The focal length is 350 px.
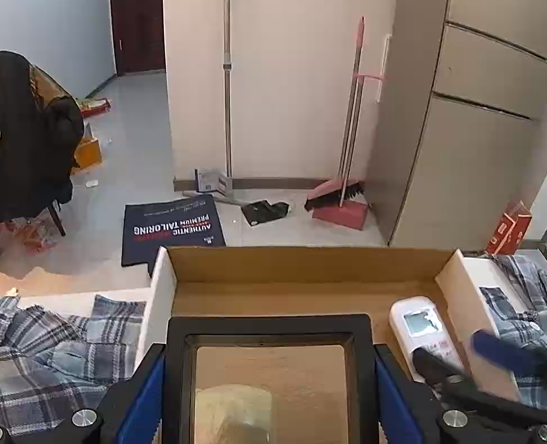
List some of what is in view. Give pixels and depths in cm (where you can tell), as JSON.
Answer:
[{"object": "square black-framed glass magnifier", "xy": [270, 413]}, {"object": "shallow brown cardboard box", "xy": [310, 267], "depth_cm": 26.4}]

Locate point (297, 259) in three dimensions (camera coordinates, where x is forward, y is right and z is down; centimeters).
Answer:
(25.8, 1.8, 2.8)

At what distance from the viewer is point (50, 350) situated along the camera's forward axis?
0.660 feet

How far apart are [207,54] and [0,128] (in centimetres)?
85.5

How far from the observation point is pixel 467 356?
8.90 inches

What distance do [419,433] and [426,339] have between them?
0.180m

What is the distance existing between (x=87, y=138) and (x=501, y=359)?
2.171 meters

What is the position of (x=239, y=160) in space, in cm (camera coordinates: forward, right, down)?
(162.6, -15.9, -29.3)

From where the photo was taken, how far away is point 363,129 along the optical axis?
1.540m

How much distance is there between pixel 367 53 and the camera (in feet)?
4.349

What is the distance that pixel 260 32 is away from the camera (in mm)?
1266

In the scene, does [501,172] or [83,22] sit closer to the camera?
[501,172]

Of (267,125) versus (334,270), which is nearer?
(334,270)

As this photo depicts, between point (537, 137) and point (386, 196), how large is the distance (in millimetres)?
715

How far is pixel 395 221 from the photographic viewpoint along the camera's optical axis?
1.336 meters

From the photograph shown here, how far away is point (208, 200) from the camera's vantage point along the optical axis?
1622 mm

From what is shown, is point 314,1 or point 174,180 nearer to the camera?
point 314,1

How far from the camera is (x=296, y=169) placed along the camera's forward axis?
5.482ft
